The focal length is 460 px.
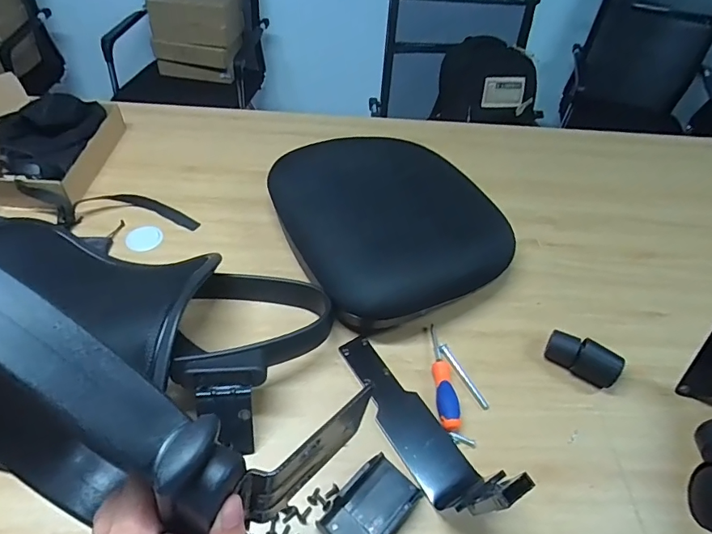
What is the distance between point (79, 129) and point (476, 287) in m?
0.954

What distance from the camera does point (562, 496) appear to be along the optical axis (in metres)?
0.639

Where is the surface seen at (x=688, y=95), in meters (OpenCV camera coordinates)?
(1.498, -0.775, 2.076)

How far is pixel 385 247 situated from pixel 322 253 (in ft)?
0.394

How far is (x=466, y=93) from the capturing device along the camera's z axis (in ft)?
4.670

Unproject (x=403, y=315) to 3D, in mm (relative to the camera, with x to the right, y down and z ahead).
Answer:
(84, 85, 811)

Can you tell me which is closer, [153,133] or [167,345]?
[167,345]

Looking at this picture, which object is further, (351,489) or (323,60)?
(323,60)

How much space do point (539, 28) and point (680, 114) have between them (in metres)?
0.769

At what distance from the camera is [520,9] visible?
1.382 meters

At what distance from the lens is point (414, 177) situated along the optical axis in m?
0.948

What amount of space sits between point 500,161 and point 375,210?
1.441 feet

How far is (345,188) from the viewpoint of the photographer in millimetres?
929

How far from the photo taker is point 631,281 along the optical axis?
0.906 meters

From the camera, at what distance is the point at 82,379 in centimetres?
22.1

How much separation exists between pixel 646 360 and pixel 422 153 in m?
0.589

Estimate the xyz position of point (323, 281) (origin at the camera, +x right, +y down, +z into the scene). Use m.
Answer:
(-0.058, 0.027, 0.814)

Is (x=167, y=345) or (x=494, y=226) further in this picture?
(x=494, y=226)

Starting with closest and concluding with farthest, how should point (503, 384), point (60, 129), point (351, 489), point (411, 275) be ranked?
point (351, 489), point (503, 384), point (411, 275), point (60, 129)

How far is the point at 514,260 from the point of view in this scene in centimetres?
87.1

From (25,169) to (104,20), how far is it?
1490 millimetres

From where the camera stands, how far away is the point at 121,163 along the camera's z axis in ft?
3.493

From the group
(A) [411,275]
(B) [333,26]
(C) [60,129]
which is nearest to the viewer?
(A) [411,275]
